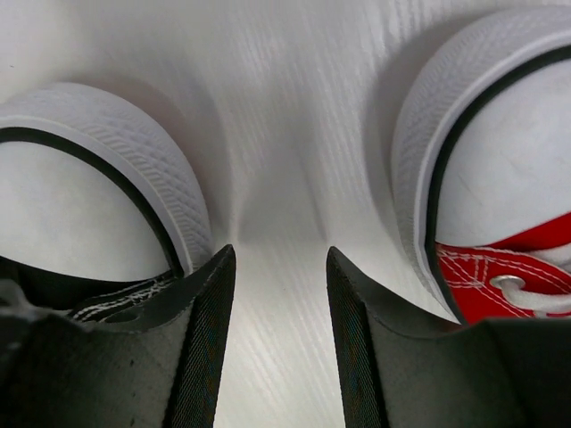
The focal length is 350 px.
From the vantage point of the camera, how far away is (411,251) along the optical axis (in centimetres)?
13.0

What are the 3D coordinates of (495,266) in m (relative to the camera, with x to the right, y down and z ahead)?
(0.067, 0.017, 0.111)

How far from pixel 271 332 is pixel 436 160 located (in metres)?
0.12

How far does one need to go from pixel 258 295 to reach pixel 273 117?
0.09m

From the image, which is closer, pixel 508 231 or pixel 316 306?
pixel 508 231

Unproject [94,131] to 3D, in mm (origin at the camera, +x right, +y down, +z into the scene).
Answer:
(-57, -24, 102)

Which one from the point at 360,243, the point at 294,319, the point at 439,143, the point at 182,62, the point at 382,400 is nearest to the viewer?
the point at 382,400

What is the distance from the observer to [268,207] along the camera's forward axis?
0.15m

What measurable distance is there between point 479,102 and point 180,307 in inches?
3.57

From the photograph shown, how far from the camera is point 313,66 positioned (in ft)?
0.40

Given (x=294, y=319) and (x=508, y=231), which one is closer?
(x=508, y=231)

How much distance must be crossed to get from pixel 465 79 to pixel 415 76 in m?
0.03

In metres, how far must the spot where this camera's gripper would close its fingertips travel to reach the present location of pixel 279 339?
0.06

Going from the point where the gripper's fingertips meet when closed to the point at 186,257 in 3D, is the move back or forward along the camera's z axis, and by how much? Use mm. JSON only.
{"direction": "back", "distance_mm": 21}

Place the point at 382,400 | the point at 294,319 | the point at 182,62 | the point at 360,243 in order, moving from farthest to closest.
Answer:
the point at 294,319 → the point at 360,243 → the point at 182,62 → the point at 382,400

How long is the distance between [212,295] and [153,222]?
0.03 meters

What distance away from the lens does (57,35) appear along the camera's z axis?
0.398 feet

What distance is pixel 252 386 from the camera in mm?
202

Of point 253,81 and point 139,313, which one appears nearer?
point 139,313

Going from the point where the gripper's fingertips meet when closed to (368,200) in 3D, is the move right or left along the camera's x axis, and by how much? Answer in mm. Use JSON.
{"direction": "right", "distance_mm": 36}

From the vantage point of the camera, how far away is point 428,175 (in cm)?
10.2

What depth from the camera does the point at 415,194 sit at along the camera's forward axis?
0.11m

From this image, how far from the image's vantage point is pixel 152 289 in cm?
12.5

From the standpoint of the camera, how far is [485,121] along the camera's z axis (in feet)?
0.29

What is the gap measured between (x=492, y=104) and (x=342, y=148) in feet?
0.19

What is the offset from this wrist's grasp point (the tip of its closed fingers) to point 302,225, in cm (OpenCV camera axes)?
(1.0, -1.3, 0.2)

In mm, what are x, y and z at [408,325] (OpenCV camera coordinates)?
(25, 23, 72)
